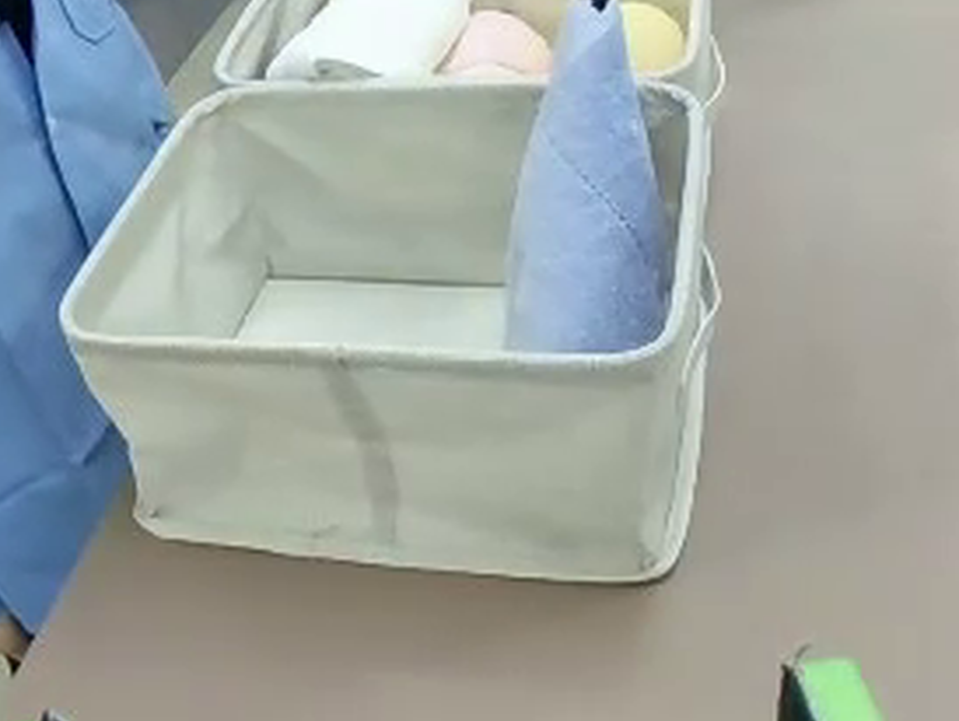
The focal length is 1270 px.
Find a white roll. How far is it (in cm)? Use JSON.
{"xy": [372, 12], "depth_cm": 76.6}
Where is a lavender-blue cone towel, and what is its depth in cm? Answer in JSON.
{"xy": [589, 187], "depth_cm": 57.8}
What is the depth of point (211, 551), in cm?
63.5
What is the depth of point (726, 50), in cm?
90.6
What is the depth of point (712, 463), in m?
0.61
